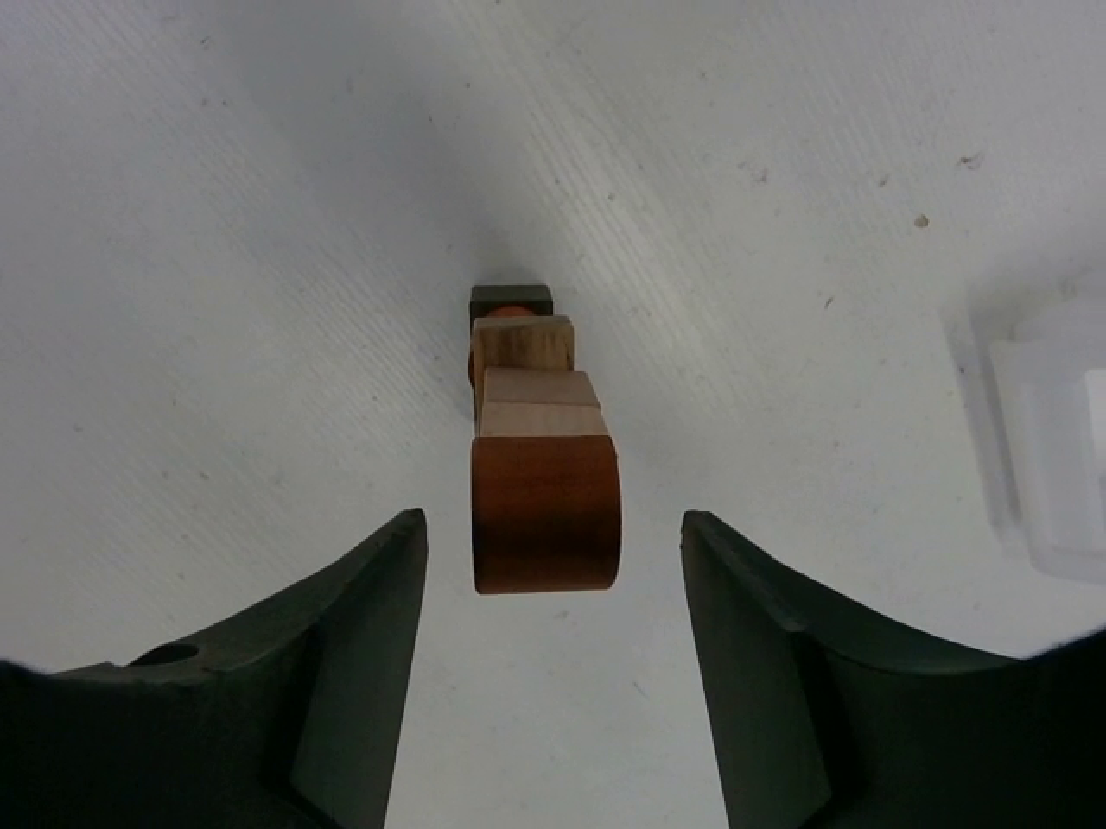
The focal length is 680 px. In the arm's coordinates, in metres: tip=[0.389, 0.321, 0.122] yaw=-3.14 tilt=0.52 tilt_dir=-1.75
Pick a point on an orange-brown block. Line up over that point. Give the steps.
Orange-brown block: at (546, 499)
Spot straight below the gripper: (560, 506)
Gap right in the picture: about -0.004 m
Gap up in the picture: about 0.005 m
Picture right, in the arm's axes = (cos(yaw), sin(yaw)) = (cos(-3.14), sin(-3.14)) = (-1.000, -0.002)
Picture up, in the arm's axes = (-sin(yaw), cos(yaw)) = (0.002, -1.000)
Move = gap right * picture right + gap up * picture up = -0.004 * (-1.000, -0.002) + 0.005 * (0.002, -1.000) = (0.004, -0.005) m
New position = tip + move = (0.389, 0.321) + (0.004, -0.005) = (0.393, 0.316) m
Length of the move = sqrt(0.004^2 + (-0.005)^2) = 0.006 m
Already lined up (within 0.02 m)? 0.006 < 0.02, so yes
